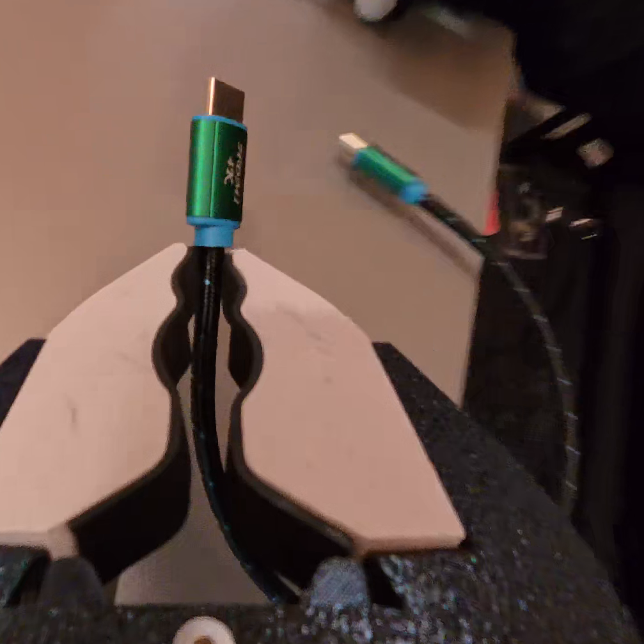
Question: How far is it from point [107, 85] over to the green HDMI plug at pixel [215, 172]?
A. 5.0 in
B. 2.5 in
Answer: A. 5.0 in

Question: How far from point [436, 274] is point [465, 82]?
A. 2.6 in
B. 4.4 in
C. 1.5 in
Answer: B. 4.4 in

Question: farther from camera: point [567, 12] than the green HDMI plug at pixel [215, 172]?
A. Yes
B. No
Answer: A. Yes

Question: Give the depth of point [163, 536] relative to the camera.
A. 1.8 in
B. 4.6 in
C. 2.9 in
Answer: C. 2.9 in

